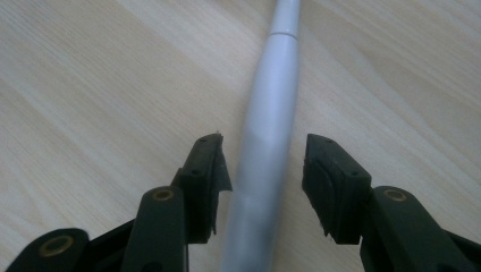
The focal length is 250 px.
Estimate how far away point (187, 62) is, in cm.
14.9
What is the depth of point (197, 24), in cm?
15.0
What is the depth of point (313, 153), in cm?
9.2
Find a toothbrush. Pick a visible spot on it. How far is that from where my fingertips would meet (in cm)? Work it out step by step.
Where the fingertips would meet: pixel (259, 150), depth: about 11.2 cm
Toothbrush: pixel (269, 117), depth: about 12.8 cm
Ahead = object depth - fingertip depth = 12.8 - 11.2 = 1.6 cm
Right of the fingertips: about 0.6 cm
Down from the fingertips: about -1.6 cm
Distance = sqrt(ahead^2 + right^2 + down^2) = sqrt(1.6^2 + 0.6^2 + (-1.6)^2) = 2.3 cm
